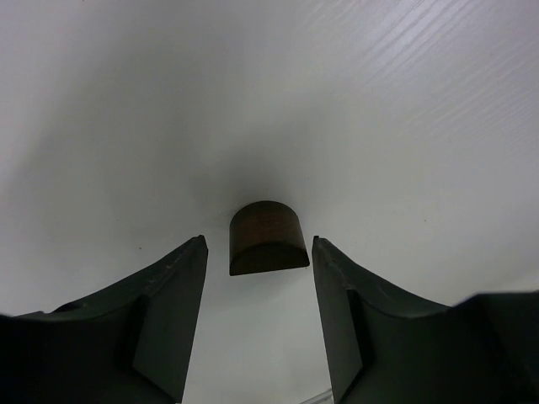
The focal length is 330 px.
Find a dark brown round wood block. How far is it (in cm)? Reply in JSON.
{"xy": [266, 236], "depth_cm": 13.3}
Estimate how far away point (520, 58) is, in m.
0.13
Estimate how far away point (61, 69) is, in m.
0.11
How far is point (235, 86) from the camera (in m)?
0.12
